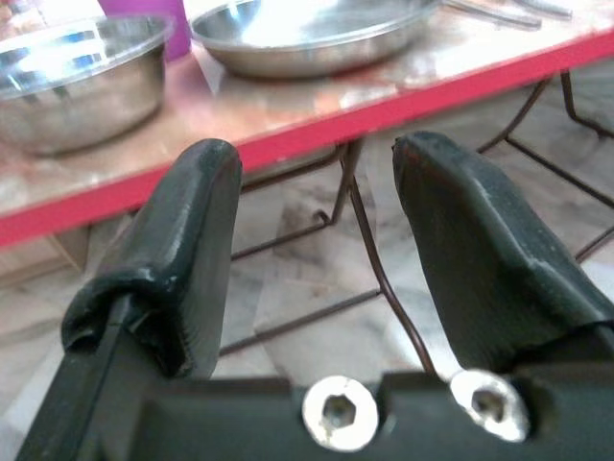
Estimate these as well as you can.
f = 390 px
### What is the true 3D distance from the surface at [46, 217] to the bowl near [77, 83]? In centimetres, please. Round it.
My estimate is 7 centimetres.

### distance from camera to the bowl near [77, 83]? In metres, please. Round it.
It's about 0.20 metres away.

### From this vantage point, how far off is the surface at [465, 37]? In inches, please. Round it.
The camera is 11 inches from the surface at [465, 37].

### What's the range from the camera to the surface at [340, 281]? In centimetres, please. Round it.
About 109 centimetres.

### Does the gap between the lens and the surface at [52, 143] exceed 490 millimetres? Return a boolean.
false

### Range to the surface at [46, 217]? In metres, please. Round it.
0.20 metres from the camera.

